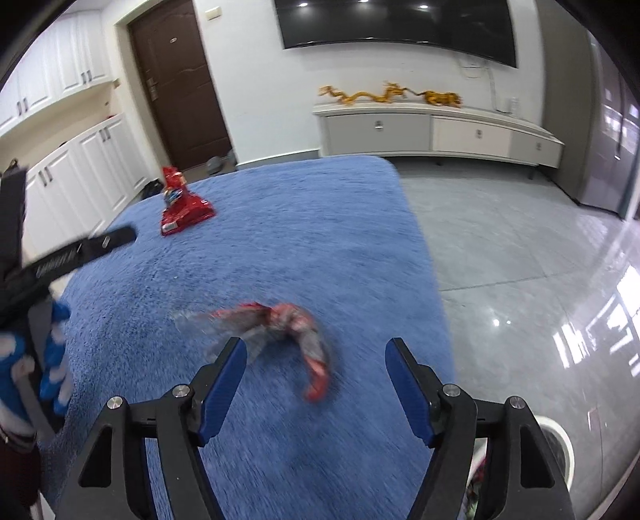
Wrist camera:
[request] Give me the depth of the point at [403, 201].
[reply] Approx. 25.9 centimetres.
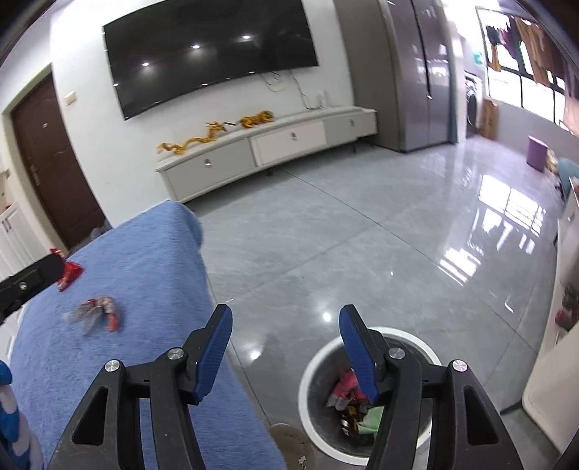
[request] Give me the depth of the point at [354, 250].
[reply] Approx. 93.9 centimetres.
